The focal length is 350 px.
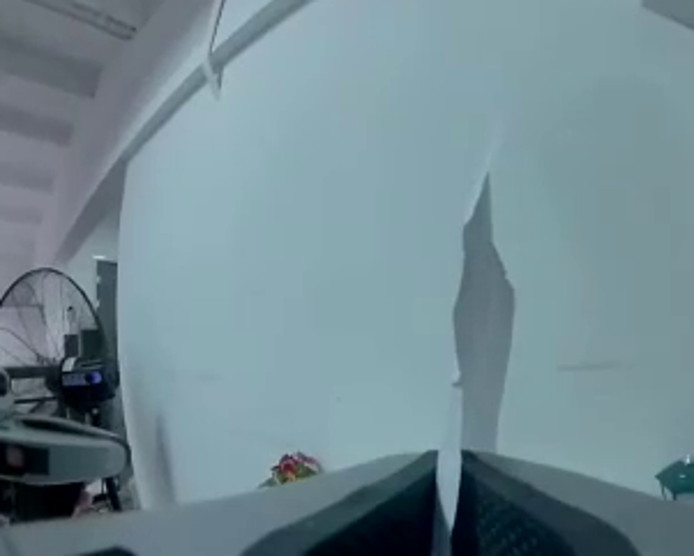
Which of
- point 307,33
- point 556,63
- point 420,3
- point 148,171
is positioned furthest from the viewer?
point 148,171

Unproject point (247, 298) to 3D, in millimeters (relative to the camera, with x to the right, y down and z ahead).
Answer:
(-263, 53, 948)

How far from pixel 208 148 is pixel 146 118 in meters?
0.735

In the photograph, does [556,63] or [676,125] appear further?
[556,63]

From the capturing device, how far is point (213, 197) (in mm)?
1141

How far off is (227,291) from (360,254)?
50.0cm

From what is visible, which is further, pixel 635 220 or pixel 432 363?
pixel 432 363

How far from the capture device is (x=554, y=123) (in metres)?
0.459

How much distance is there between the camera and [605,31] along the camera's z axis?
404 millimetres

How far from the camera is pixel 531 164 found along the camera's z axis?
48.1cm

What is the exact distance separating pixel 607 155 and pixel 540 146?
10.7 centimetres

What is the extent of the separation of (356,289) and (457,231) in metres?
0.237

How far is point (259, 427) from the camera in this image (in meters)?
0.885

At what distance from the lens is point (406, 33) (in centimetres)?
68.5

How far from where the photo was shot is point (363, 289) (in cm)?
68.4

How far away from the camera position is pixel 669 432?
0.307 metres

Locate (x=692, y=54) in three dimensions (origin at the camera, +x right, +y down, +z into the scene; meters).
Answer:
(0.494, -0.362, 0.307)

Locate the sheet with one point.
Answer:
[480, 310]
